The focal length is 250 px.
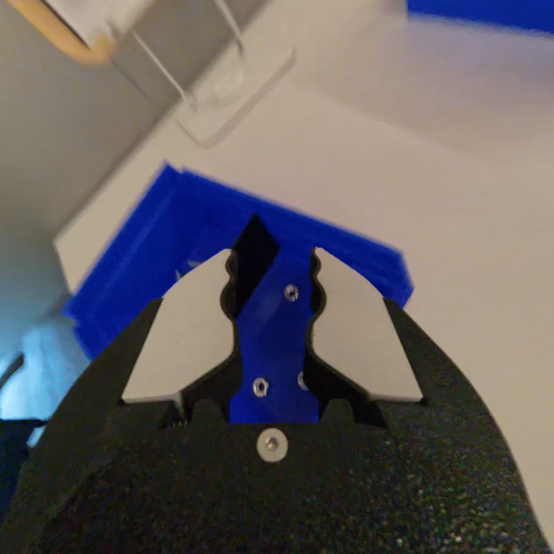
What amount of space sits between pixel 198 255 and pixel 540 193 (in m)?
0.378

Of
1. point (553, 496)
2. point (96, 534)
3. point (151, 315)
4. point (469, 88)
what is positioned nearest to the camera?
point (96, 534)

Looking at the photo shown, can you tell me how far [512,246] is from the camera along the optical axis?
0.735 ft

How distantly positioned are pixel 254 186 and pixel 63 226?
469 mm

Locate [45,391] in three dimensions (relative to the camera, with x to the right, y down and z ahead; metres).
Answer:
(-1.421, 0.701, 1.557)

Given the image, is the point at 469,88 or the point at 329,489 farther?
the point at 469,88

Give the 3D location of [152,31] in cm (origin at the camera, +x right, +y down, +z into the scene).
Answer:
(-22.0, -43.5, 43.9)

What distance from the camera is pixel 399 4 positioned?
1.191 ft

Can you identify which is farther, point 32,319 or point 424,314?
point 32,319

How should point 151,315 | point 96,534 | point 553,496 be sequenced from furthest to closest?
1. point 553,496
2. point 151,315
3. point 96,534

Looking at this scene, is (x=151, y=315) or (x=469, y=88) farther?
(x=469, y=88)

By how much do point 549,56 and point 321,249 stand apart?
36.0 centimetres

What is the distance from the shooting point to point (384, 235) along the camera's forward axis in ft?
0.889

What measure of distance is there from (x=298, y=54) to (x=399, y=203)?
34.2cm

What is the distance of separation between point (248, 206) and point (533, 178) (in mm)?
264

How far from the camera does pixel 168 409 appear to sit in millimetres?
60

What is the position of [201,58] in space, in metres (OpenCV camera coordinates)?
(-0.154, -0.446, 0.507)

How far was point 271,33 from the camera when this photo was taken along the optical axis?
0.467 meters

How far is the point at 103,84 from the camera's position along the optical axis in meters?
0.445

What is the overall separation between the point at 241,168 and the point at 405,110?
229 mm

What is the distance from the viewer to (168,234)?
1.105 feet

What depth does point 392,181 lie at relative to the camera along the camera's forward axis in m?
0.286

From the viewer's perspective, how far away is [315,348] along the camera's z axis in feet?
0.248
